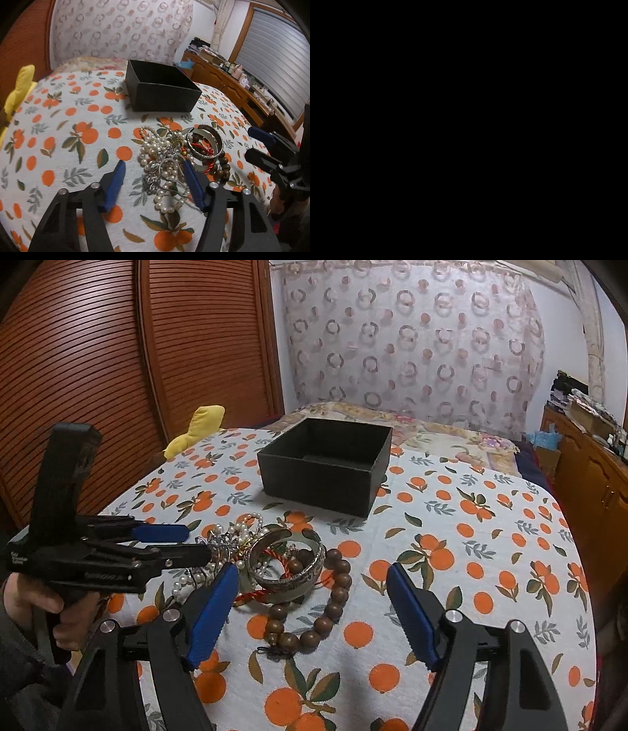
Relative to the orange-print bed cover located at column 57, row 135, the spot at pixel column 75, row 76 is further back by 11.2 cm.
The vector from the orange-print bed cover located at column 57, row 135 to the spot at pixel column 68, row 168 has a length of 5.7 cm.
From where the picture was taken, the spot at pixel column 216, row 121 is about 26.6 cm away.
Subtracting the depth of the spot at pixel column 68, row 168 from that of the spot at pixel column 223, row 173 gives 4.3 cm.
Ranking the spot at pixel column 221, row 188 and the spot at pixel column 123, row 128 by depth, the farther comes out as the spot at pixel column 123, row 128.
